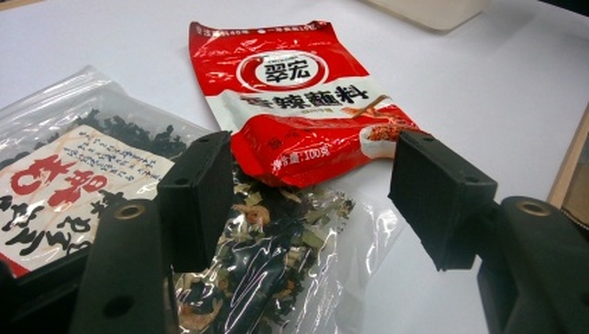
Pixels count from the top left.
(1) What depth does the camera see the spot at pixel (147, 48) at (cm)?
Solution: 29.3 cm
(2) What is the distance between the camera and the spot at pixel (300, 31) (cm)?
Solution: 32.3 cm
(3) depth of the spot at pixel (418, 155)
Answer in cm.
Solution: 9.2 cm
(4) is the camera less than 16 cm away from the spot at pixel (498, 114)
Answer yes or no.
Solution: No
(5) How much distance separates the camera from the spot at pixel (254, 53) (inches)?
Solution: 11.6 in
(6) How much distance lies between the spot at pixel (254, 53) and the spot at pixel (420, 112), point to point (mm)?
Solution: 164 mm
